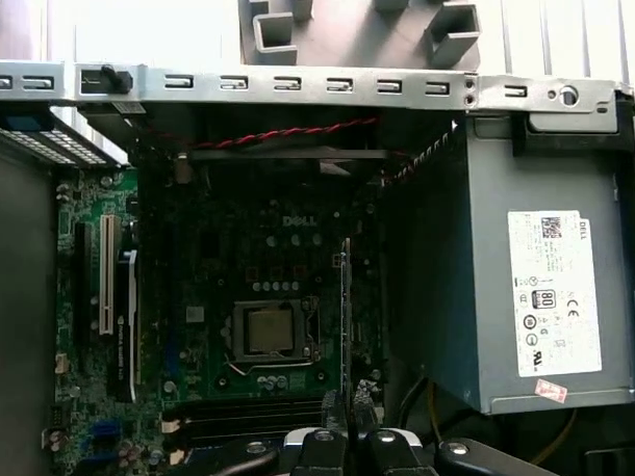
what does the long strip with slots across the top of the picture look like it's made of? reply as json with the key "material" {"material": "metal"}
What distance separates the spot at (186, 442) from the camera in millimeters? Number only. 293
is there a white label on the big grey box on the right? yes, there is
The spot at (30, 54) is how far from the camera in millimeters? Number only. 331
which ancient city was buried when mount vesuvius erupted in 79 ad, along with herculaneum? pompeii
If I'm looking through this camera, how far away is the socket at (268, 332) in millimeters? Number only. 313
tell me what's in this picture it's a view down into an open desktop computer, with a green circuit board, a grey power supply on the right and a gripper reaching in from the bottom.
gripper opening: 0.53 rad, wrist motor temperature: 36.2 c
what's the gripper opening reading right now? the gripper opening reads 0.53 rad.
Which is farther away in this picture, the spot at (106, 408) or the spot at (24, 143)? spot at (106, 408)
